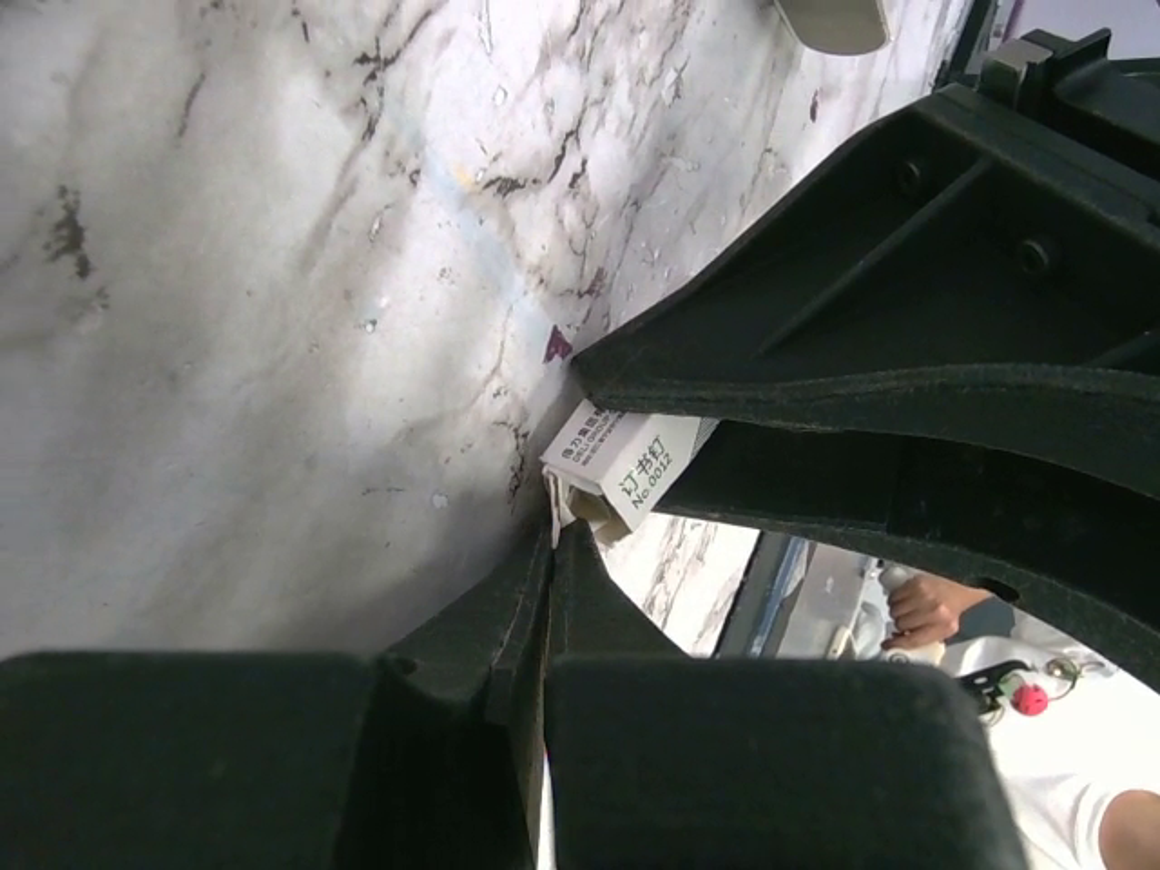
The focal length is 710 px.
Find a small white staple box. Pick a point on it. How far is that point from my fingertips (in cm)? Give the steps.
Where the fingertips would meet: at (553, 534), depth ~ 14.9 cm
Small white staple box: at (613, 461), depth ~ 13.2 cm
Forward = object depth - fingertip depth = 13.2 - 14.9 = -1.7 cm
Right of the fingertips ~ 1.2 cm
Down from the fingertips ~ -1.6 cm
Straight-line distance = sqrt(forward**2 + right**2 + down**2) = sqrt((-1.7)**2 + 1.2**2 + (-1.6)**2) = 2.6 cm
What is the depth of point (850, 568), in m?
0.64
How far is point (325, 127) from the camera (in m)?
0.08
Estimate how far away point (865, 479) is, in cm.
14.8
